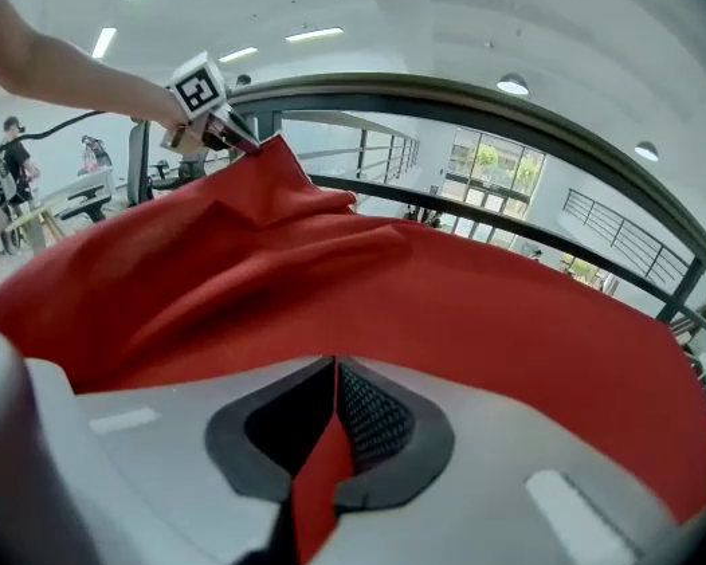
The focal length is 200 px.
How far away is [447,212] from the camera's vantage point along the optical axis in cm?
42.8

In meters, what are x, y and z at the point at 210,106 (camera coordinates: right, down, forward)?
(-0.206, -0.251, 0.188)

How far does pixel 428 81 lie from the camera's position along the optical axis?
253 millimetres

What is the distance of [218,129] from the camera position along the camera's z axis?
0.24 meters

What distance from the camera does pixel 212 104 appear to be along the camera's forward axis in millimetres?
186

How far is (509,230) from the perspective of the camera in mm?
394

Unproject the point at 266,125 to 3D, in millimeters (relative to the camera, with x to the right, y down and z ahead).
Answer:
(-229, -417, 419)

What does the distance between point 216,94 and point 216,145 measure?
0.12 meters

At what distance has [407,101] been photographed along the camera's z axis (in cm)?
29.0

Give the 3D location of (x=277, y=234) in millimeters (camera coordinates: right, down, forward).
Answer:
(-107, -67, 269)

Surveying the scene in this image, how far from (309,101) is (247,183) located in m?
0.26

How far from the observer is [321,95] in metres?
0.33

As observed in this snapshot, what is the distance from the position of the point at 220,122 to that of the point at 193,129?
4.5 centimetres

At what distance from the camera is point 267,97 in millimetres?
353

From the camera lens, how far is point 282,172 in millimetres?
323
